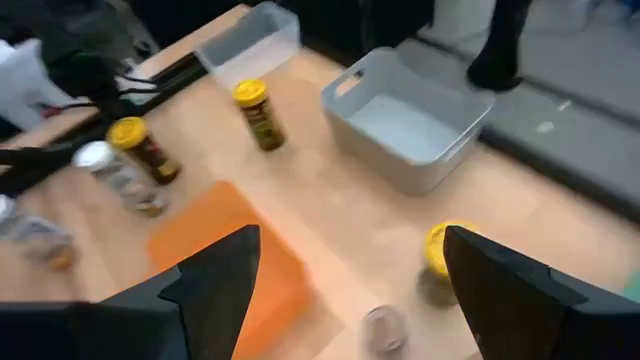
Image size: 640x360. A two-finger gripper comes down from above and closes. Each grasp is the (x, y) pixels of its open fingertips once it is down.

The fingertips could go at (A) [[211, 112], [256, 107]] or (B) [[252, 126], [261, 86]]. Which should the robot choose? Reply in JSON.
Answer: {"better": "B", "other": "finger_hits_object"}

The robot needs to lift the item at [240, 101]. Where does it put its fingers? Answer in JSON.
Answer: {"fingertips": [[234, 115], [276, 96]]}

